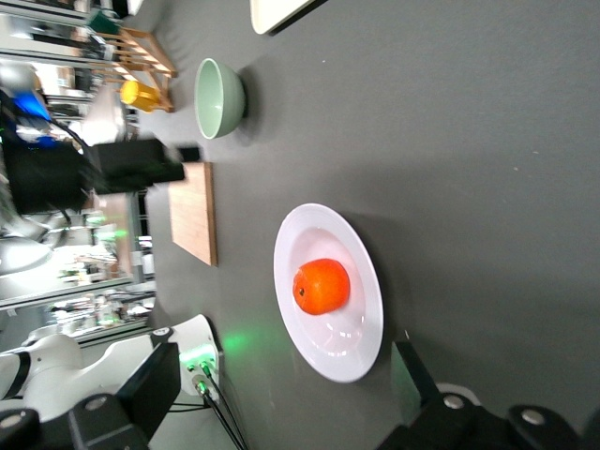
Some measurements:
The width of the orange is 3in.
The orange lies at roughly 17in from the camera.
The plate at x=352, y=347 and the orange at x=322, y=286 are 3in apart.
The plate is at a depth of 17in.
